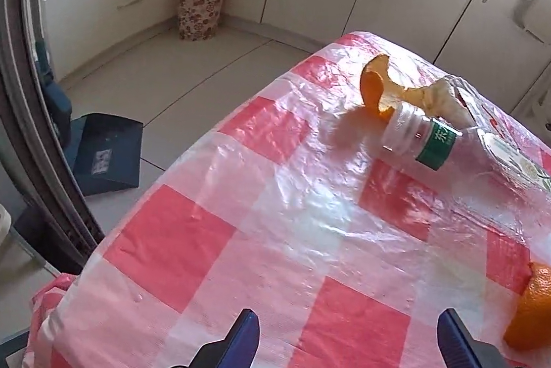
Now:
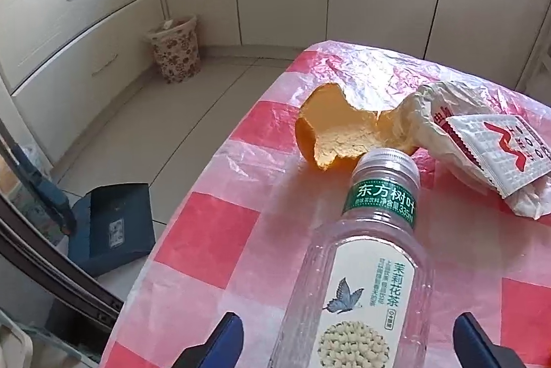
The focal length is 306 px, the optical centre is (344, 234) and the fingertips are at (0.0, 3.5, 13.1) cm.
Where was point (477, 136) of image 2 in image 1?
[485, 123]
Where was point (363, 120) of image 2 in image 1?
[396, 90]
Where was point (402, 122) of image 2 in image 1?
[433, 95]
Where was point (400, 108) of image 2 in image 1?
[433, 86]
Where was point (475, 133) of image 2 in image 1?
[484, 121]
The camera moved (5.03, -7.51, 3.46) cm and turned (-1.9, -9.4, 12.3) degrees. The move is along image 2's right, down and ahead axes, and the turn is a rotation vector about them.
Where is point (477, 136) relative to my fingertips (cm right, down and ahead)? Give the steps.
In image 1: (485, 123)
Lens distortion: too large to triangulate
Depth: about 19.3 cm
Right of the camera: about 9.3 cm
Down from the camera: about -6.9 cm
Offset = (right, down, depth) - fingertips = (9.3, -6.9, 19.3) - (0.0, 3.5, 13.1) = (9.3, -10.4, 6.2) cm
Is that point where the fingertips would close? no
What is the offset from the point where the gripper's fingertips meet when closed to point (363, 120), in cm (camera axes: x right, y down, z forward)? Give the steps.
In image 1: (396, 90)
Lens distortion: too large to triangulate
Depth: about 22.6 cm
Right of the camera: about 1.5 cm
Down from the camera: about -8.9 cm
Offset = (right, down, depth) - fingertips = (1.5, -8.9, 22.6) - (0.0, 3.5, 13.1) = (1.5, -12.4, 9.5) cm
Is that point where the fingertips would close? no
